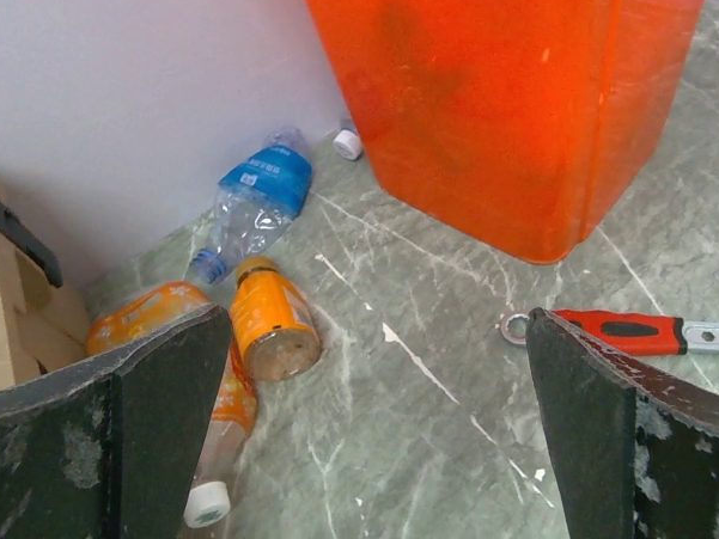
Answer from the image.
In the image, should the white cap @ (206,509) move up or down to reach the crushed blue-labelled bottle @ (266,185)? Up
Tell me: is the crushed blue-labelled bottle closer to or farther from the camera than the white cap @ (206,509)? Farther
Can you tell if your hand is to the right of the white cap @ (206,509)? Yes
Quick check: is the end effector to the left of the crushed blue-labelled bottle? No
